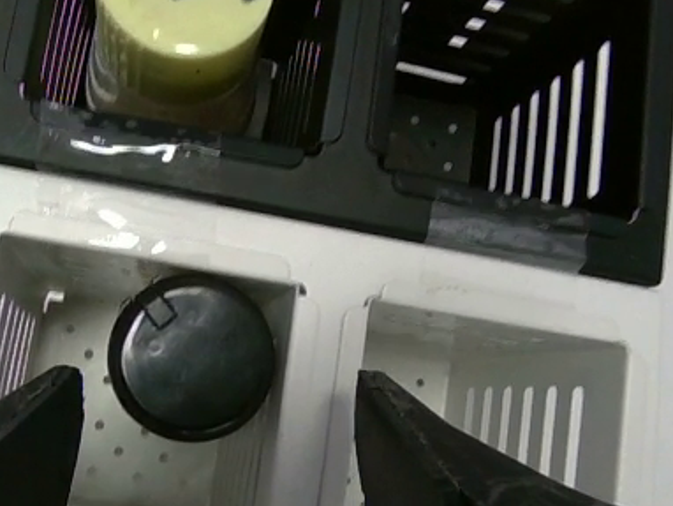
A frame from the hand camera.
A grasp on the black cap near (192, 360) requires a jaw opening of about 1.6 inches.
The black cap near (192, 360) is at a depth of 6.5 inches.
